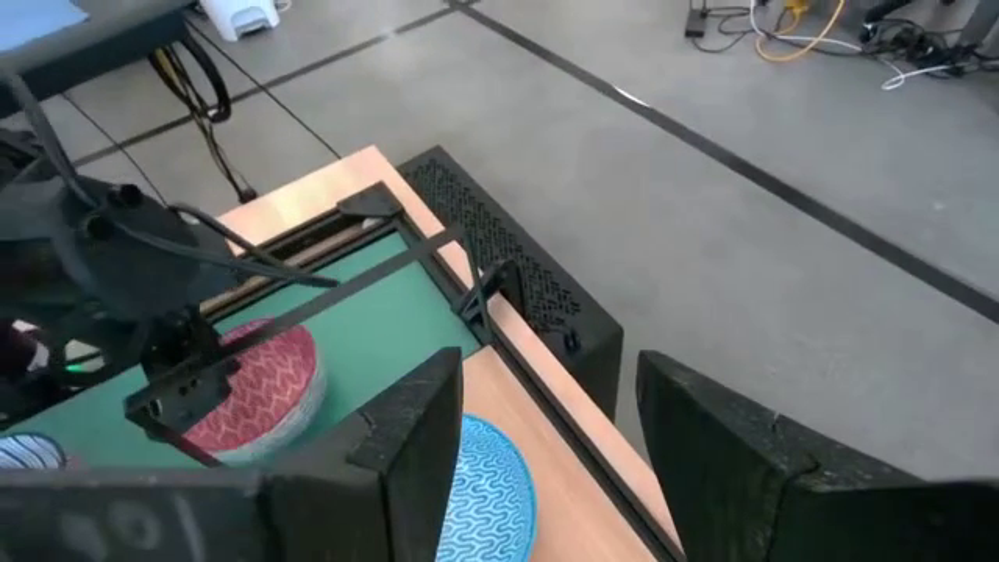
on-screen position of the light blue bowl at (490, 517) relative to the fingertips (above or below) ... below
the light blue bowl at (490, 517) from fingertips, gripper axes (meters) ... left 0.018, down 0.153, forward 0.108
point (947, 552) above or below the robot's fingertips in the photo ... below
